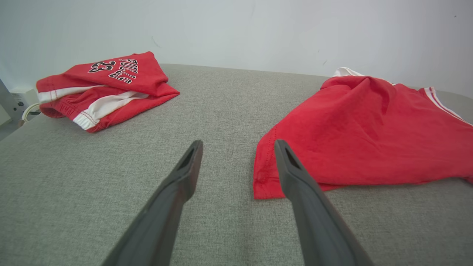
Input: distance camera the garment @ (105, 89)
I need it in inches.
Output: 8.9 inches
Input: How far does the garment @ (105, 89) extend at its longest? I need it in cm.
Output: 17.2 centimeters
